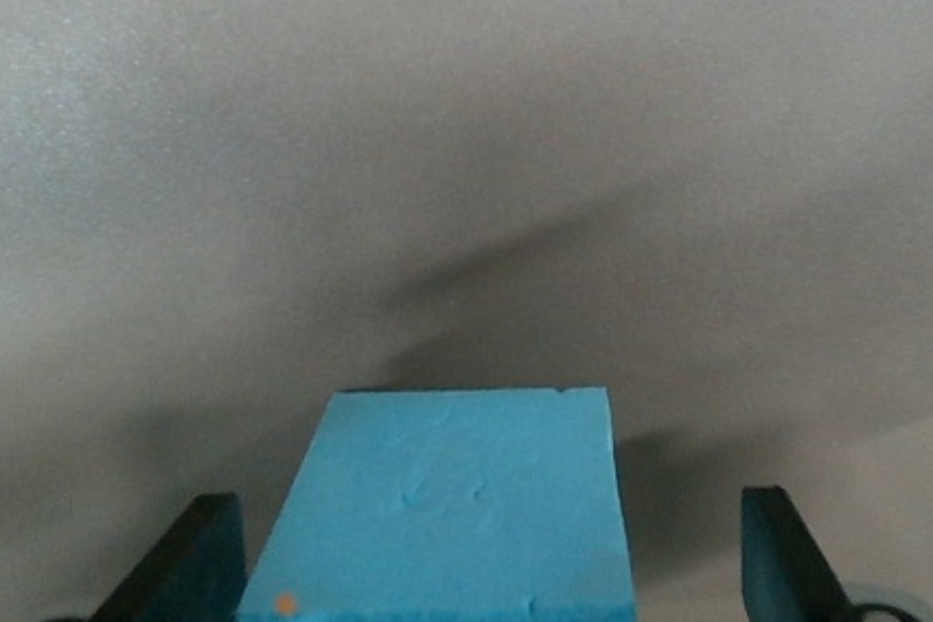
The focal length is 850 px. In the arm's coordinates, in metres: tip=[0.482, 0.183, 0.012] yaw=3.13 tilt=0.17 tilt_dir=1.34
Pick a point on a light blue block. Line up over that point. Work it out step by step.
Light blue block: at (445, 559)
Spot straight below the gripper: (494, 498)
Gap right in the picture ≈ -0.004 m
Gap up in the picture ≈ 0.013 m, after correcting for the viewing angle (in raw pixels, the point is below the landing spot)
Picture right, in the arm's axes = (cos(yaw), sin(yaw)) = (cos(3.13), sin(3.13)) = (-1.000, 0.012)
Picture up, in the arm's axes = (-sin(yaw), cos(yaw)) = (-0.012, -1.000)
Move = gap right × picture right + gap up × picture up = -0.004 × (-1.000, 0.012) + 0.013 × (-0.012, -1.000) = (0.004, -0.013) m
Goal = tip + move = (0.482, 0.183) + (0.004, -0.013) = (0.486, 0.170) m
Length of the move = √(0.004² + (-0.013)²) = 0.014 m
Lined up to begin with (within 0.02 m)? 0.014 < 0.02, so yes
